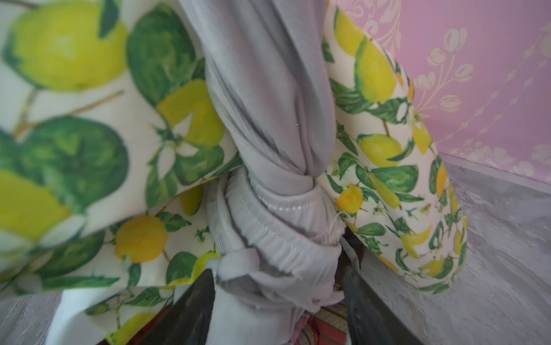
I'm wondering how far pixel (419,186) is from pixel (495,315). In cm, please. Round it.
17 cm.
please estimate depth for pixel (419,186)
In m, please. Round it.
0.10 m.
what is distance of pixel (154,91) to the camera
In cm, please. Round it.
6 cm.
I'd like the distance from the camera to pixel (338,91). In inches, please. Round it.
3 in.
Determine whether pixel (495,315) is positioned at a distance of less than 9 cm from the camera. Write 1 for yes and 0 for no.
0
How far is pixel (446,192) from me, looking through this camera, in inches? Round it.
5 in.
